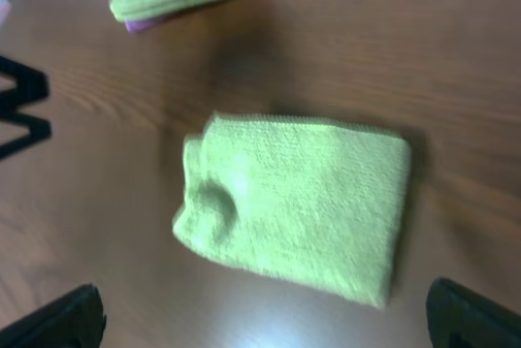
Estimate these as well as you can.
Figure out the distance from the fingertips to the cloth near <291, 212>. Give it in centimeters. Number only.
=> 12.7
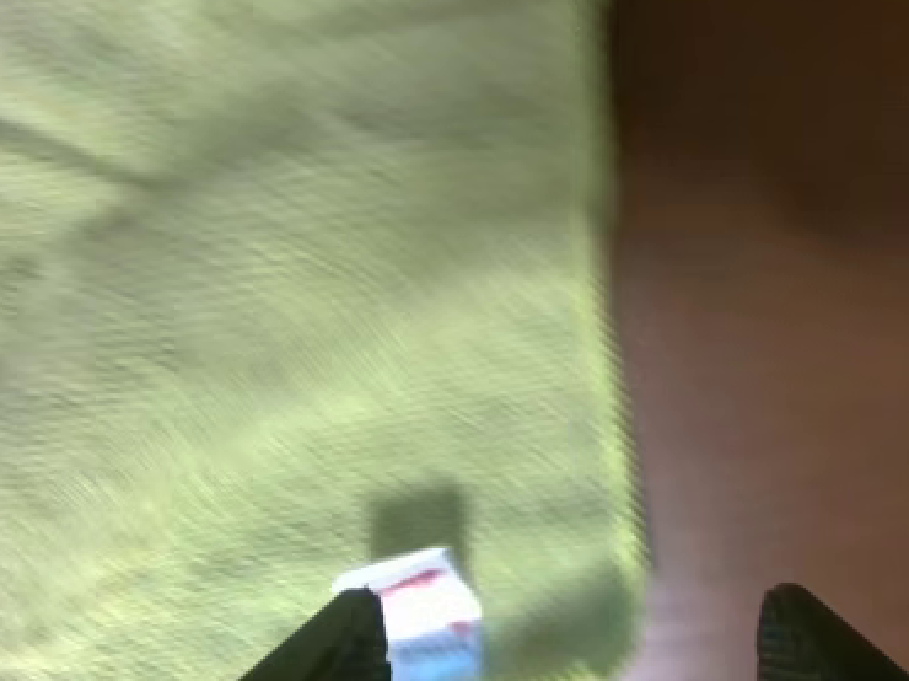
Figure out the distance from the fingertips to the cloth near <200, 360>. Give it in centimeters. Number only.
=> 10.4
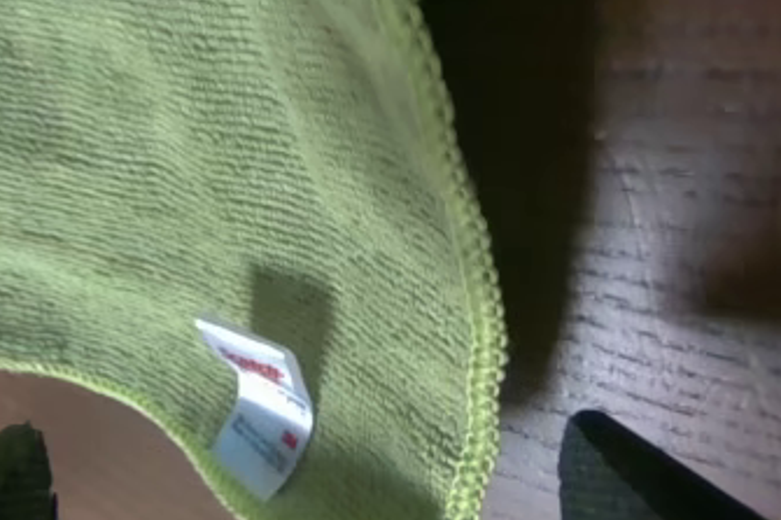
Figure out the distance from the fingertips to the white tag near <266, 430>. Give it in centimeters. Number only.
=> 5.2
